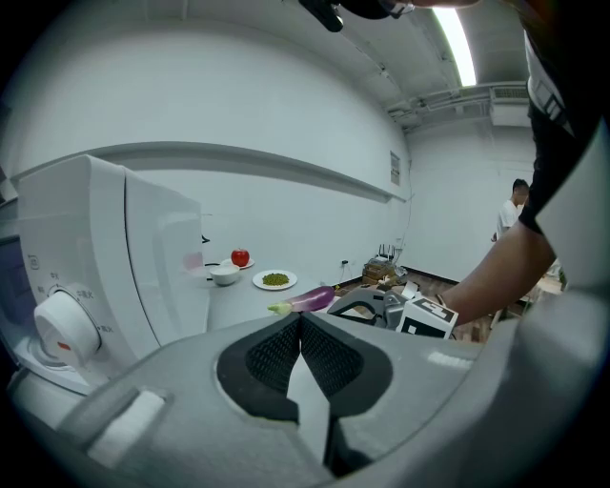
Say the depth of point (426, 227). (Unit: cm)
229.5 cm

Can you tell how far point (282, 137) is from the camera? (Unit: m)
1.036 m

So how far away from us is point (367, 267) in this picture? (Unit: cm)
217.3 cm

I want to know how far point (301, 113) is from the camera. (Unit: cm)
108.0 cm

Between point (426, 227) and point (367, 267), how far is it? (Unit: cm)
154.4 cm

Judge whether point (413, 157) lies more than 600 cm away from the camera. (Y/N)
N

